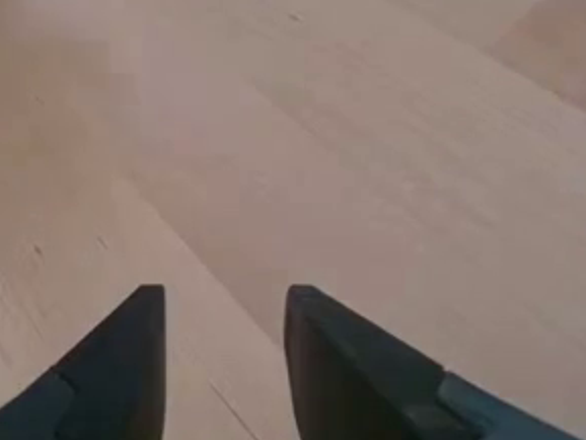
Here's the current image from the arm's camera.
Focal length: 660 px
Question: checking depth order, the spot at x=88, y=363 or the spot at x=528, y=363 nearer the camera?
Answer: the spot at x=88, y=363

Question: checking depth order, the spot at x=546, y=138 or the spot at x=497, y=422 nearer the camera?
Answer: the spot at x=497, y=422

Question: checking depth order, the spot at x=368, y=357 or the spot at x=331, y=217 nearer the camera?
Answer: the spot at x=368, y=357

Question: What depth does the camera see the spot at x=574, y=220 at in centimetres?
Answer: 15.9cm

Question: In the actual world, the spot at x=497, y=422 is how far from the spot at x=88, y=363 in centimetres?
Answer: 4.3cm

